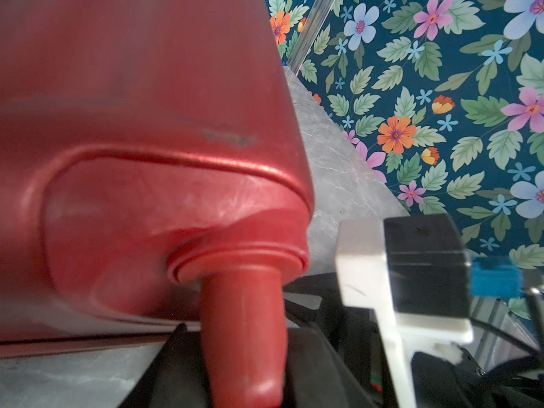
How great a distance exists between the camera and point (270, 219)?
0.204 feet

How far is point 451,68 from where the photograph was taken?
0.500m

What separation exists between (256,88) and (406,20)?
639 millimetres

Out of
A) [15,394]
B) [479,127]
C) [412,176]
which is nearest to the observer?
[15,394]

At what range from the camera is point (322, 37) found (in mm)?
659

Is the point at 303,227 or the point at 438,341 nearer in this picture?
the point at 303,227

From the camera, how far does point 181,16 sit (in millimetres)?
70

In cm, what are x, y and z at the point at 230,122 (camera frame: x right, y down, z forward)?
(-1.2, -2.0, 6.0)

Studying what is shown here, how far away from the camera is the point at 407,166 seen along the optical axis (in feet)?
1.986

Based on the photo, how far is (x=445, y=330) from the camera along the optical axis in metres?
0.103

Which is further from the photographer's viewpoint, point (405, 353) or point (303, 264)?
point (405, 353)

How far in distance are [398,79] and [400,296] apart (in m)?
0.605

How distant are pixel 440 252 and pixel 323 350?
59mm

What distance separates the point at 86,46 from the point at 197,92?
32 mm

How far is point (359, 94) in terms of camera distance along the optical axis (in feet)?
2.080

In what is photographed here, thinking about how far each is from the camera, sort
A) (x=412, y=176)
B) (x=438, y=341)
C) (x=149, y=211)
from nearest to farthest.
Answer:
(x=149, y=211) → (x=438, y=341) → (x=412, y=176)

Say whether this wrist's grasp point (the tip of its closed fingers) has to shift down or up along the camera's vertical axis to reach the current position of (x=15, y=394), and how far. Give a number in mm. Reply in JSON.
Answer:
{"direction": "down", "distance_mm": 104}

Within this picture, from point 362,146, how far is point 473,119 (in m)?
0.226

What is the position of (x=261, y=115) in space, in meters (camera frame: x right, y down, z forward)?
(-0.004, -0.024, 0.067)

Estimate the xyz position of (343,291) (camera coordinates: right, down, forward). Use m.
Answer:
(0.033, 0.039, 0.112)

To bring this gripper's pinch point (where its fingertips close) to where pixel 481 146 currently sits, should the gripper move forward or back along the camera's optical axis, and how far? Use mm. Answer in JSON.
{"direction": "forward", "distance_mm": 409}

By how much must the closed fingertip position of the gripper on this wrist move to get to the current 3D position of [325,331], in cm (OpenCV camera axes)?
(4.7, 3.1, 6.7)

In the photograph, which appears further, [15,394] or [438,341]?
[15,394]

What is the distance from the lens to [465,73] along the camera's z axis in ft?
1.602

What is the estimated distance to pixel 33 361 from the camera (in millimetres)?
186

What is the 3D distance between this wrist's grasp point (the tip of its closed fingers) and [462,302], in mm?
86
